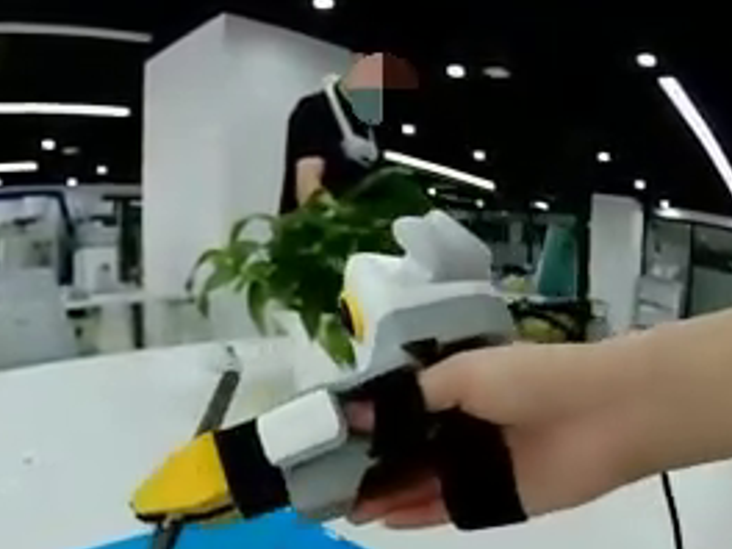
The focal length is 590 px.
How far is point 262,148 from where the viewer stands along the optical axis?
312.3 cm

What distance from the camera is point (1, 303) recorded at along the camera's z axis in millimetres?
1549

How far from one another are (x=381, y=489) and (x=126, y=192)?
17.283 feet

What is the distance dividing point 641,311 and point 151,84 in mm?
4516

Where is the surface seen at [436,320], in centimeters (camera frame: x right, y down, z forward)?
(2.9, 1.8, 24.5)

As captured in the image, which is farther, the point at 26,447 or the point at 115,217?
the point at 115,217

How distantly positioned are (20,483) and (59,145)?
5068 millimetres

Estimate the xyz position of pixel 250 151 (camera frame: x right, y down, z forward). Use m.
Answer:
(-0.573, -0.682, 3.084)

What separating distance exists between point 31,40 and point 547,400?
422.0cm

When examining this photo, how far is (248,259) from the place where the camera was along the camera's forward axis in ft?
2.674

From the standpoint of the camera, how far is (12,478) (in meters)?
0.458

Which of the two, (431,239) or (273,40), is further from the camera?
(273,40)

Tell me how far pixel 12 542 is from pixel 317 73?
10.897ft

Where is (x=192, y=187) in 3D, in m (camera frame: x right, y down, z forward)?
(-0.927, -0.523, 3.193)

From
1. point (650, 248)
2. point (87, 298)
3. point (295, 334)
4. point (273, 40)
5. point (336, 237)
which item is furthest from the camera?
point (650, 248)

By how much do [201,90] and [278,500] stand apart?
10.678ft

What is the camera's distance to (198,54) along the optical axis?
317.2 centimetres

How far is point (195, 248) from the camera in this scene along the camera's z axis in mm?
3148

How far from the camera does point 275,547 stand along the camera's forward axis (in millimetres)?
327

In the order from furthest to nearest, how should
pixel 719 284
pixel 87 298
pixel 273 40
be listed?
pixel 719 284 → pixel 273 40 → pixel 87 298

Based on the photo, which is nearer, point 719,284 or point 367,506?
point 367,506

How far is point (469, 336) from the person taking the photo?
246 millimetres

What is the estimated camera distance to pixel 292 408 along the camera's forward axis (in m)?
0.219
